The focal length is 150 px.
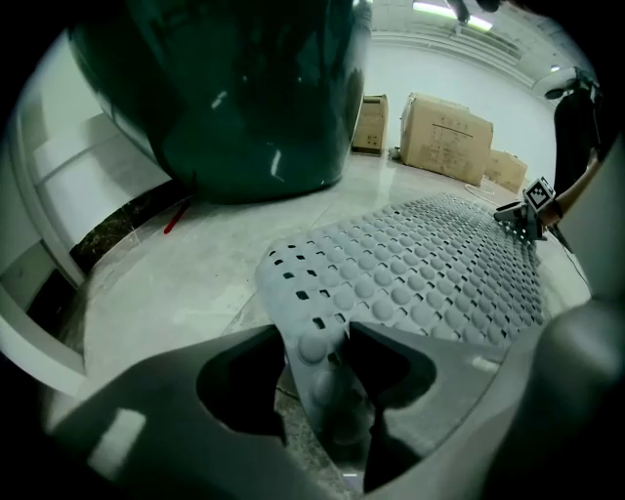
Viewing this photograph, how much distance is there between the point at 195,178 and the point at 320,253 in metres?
0.309

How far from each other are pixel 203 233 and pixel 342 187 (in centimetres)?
35.3

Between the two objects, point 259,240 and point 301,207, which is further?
point 301,207

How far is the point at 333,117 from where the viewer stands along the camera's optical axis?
9.01 inches

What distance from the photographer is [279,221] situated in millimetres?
257

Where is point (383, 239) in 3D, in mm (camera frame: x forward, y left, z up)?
(200, -103, 14)

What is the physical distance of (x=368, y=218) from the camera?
248 millimetres

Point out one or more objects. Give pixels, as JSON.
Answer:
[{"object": "white cabinet", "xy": [21, 220]}]

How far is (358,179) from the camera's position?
1.517 feet

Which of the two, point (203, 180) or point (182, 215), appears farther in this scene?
point (182, 215)

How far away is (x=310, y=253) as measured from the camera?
18.0 cm

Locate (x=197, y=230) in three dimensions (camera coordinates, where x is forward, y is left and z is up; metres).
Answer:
(0.254, 0.229, 0.037)

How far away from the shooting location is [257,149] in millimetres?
227

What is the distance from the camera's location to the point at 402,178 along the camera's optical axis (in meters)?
0.507

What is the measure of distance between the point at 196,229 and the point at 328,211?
0.896ft

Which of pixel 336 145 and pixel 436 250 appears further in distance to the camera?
pixel 336 145

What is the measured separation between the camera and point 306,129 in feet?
0.738

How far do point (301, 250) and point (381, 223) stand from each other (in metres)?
0.147
